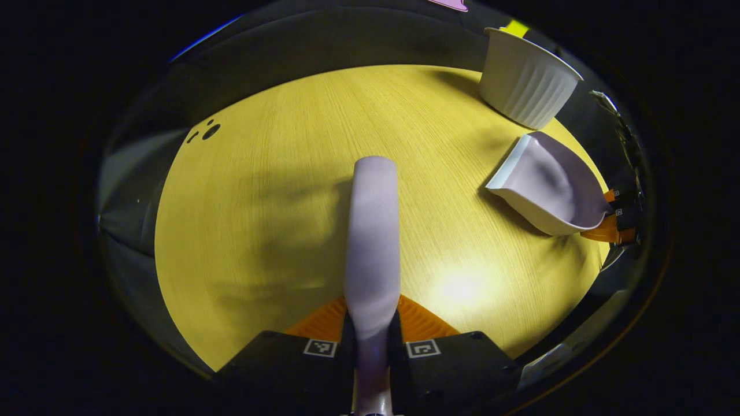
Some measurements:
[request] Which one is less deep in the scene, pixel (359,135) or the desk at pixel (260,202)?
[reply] That would be the desk at pixel (260,202).
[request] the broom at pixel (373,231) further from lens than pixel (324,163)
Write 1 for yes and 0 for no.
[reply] 0
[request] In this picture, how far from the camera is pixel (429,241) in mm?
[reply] Approximately 185mm.
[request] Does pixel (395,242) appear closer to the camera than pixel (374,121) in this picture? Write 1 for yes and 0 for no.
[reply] 1
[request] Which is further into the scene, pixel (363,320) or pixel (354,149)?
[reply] Pixel (354,149) is farther.
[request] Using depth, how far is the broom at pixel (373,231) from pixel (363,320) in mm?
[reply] roughly 61mm
